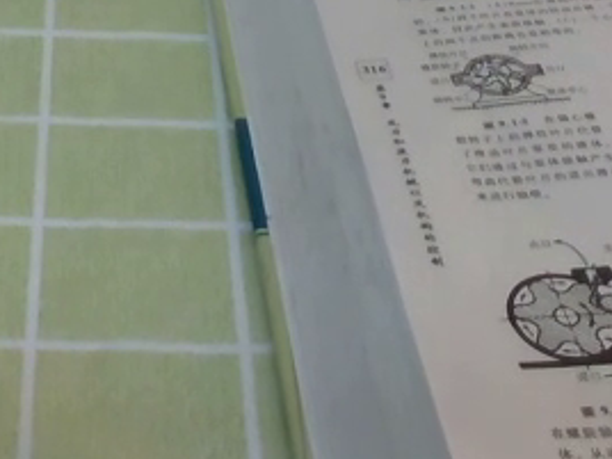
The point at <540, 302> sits 12.4in from the camera.
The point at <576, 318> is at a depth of 12.3in.
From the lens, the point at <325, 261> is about 13.1in away.
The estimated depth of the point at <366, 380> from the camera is 11.9in.
